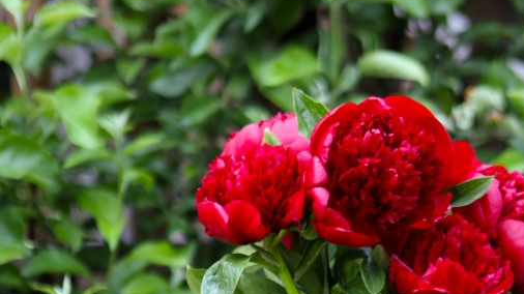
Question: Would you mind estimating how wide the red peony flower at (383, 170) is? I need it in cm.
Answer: Roughly 10.0 cm.

